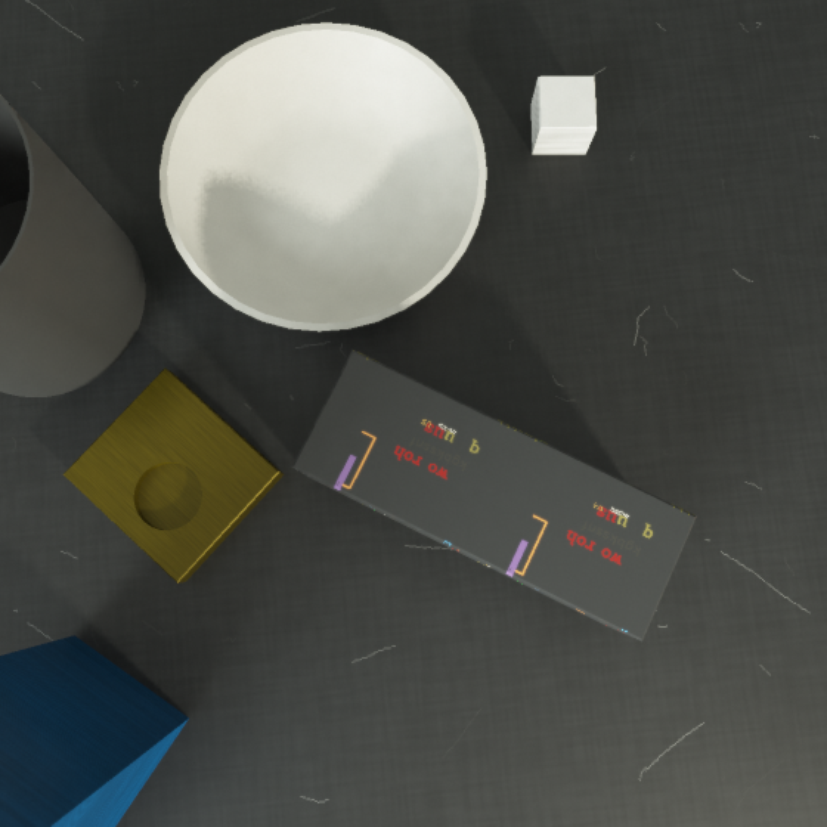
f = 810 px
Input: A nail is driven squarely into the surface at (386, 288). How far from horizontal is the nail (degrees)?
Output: About 50 deg.
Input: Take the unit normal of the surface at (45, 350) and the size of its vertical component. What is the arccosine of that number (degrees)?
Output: About 89 deg.
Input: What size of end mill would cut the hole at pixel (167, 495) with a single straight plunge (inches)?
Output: About 1.0 in.
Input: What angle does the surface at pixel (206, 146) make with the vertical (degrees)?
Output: About 47 deg.
